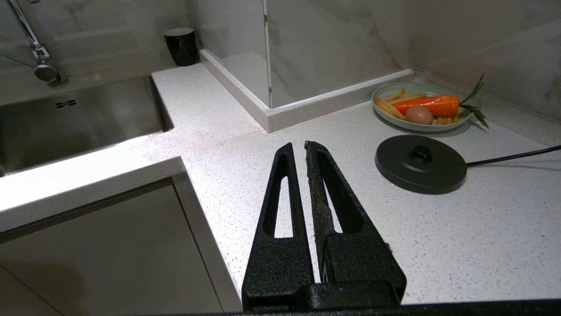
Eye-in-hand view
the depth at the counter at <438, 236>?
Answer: roughly 0.359 meters
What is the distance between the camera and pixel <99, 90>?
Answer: roughly 0.821 meters
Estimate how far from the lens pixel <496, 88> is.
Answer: roughly 0.562 meters
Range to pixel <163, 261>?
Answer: roughly 0.661 meters
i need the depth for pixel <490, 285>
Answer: roughly 0.307 meters
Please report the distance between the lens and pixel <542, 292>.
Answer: roughly 0.300 meters
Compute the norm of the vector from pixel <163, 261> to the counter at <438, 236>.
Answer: roughly 0.583 meters
